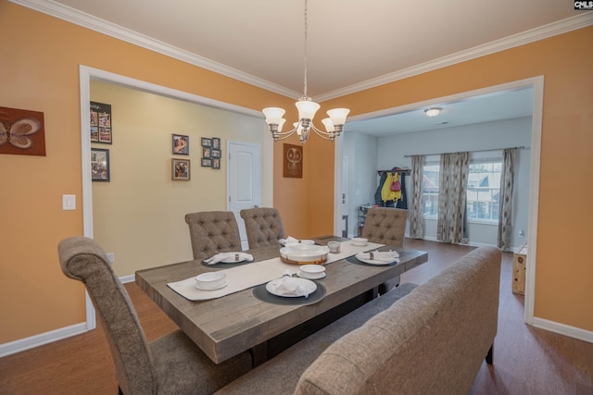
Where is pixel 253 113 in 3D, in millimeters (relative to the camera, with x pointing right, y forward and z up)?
(-555, 3404, 1087)

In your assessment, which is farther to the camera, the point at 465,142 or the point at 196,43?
the point at 465,142

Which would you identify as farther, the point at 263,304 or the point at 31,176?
the point at 31,176

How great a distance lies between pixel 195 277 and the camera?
1435mm

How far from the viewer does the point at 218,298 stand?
48.7 inches

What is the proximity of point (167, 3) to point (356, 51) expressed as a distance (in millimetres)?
1737

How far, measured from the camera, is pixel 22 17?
6.45 feet

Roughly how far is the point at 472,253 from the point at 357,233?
5616mm

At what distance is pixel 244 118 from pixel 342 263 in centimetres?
358

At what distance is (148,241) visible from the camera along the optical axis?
3584 millimetres

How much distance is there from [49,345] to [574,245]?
4362 millimetres

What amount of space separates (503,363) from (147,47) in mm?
4007

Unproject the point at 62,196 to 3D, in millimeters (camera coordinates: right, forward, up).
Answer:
(-1910, 2156, 8)

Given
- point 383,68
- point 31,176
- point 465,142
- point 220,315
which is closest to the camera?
point 220,315

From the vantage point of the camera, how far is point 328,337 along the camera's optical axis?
133 centimetres

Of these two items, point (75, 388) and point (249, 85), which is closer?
point (75, 388)

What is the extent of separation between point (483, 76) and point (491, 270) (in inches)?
84.8

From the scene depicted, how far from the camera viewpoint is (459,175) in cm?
584

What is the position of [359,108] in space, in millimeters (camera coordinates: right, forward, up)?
(854, 3607, 1215)

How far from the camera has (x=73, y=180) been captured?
86.9 inches

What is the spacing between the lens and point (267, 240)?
8.52 ft

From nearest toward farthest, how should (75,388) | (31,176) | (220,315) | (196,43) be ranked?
(220,315) < (75,388) < (31,176) < (196,43)

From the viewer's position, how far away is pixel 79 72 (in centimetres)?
220
